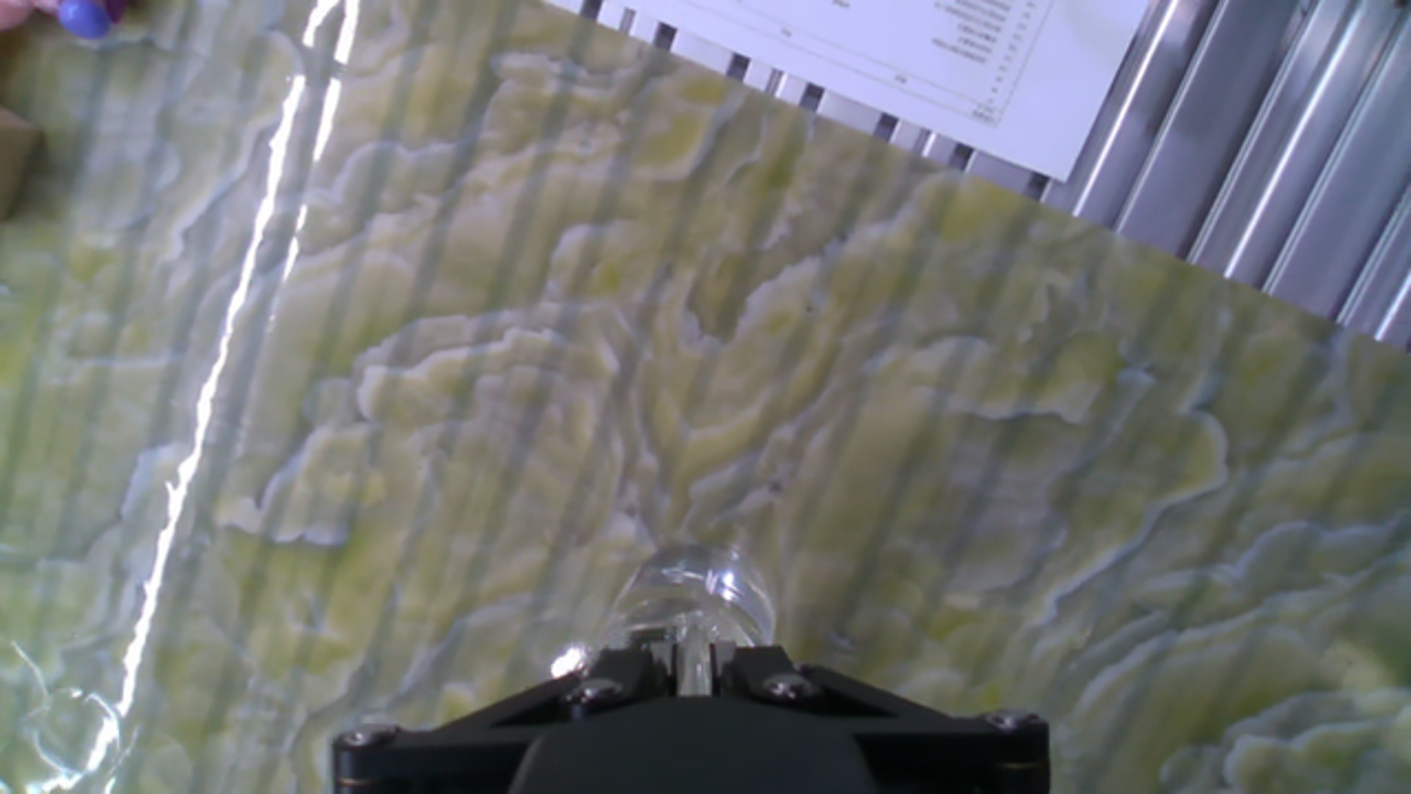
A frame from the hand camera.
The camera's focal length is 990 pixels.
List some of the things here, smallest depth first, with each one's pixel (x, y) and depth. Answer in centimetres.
- corrugated metal panel: [1264, 144]; 47.4 cm
- white paper sheet: [1024, 82]; 47.9 cm
- brown cardboard box: [18, 140]; 52.8 cm

